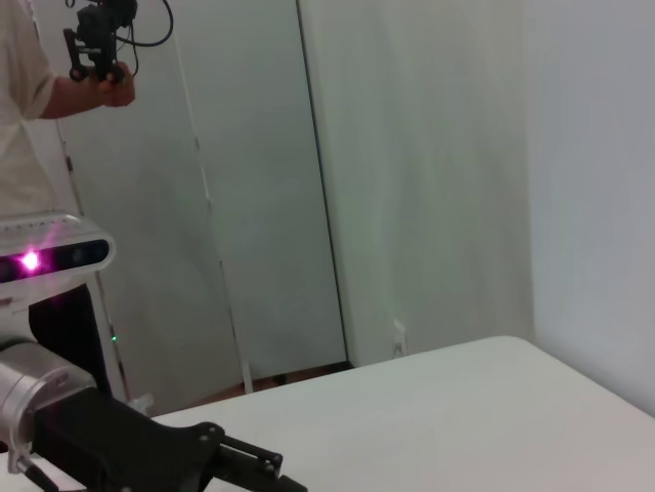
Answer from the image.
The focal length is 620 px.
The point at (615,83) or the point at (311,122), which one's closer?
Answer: The point at (615,83)
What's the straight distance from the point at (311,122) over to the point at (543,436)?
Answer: 1087 mm
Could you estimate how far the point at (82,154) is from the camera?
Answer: 1486 mm
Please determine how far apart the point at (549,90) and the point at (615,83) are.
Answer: 85 mm
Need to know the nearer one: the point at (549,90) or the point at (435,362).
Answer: The point at (549,90)
